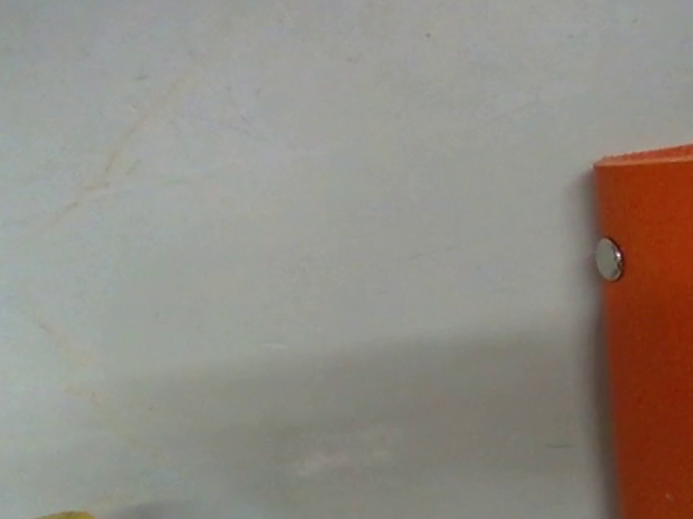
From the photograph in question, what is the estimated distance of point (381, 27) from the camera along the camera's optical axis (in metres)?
0.096

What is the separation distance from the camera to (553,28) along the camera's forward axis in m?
0.093

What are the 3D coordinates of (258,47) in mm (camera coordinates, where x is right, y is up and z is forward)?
(-12, 30, 97)

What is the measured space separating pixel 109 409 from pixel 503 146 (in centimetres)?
7.7

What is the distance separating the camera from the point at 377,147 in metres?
0.099

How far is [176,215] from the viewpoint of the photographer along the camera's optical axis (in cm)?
10.4

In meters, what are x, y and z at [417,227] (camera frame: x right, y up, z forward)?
(0.011, 0.005, 0.101)

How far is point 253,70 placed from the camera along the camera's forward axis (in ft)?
0.322

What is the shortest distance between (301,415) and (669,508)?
0.061m

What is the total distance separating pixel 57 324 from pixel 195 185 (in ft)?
0.107

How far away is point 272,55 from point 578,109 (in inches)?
1.80

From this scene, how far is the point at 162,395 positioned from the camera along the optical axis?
0.110m

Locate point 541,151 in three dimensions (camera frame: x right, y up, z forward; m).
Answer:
(0.030, 0.016, 0.097)

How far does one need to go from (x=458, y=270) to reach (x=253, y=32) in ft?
0.152

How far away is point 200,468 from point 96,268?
3.8 cm

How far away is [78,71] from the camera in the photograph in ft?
0.329

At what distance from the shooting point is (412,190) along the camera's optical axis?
0.100 m

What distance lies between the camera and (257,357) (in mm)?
107
